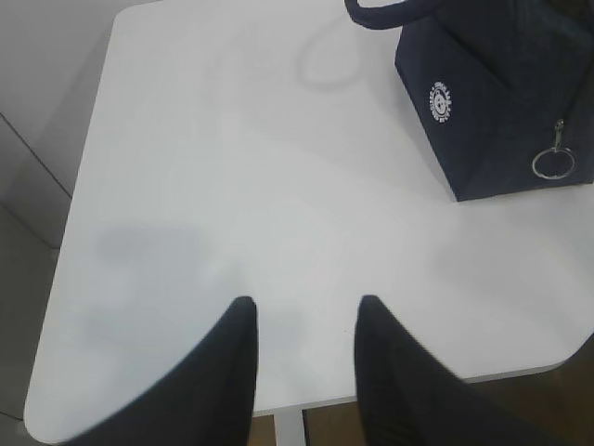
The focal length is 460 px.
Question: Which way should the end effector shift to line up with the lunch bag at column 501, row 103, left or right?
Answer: right

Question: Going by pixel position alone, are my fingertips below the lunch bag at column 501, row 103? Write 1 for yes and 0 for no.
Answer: 1

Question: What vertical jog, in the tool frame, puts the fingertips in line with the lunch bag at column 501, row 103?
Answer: 1.2 in up

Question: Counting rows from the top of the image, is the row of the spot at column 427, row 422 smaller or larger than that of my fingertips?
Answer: larger

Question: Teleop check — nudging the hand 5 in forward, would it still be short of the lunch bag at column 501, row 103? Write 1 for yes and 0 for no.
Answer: 1

